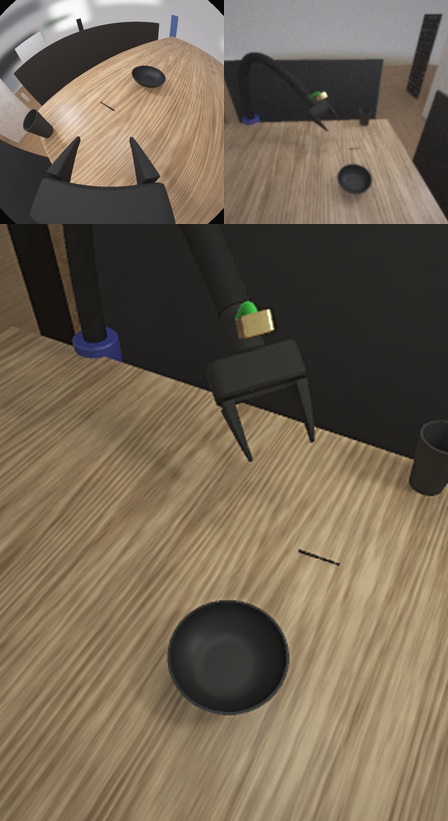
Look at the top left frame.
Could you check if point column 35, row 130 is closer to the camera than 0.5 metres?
yes
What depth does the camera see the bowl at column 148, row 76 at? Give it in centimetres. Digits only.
33.5
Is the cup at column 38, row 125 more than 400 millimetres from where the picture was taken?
no
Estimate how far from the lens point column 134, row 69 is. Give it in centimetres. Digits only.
32.4
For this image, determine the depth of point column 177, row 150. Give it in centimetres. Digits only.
18.3
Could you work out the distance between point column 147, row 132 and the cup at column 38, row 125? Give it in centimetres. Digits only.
29.6
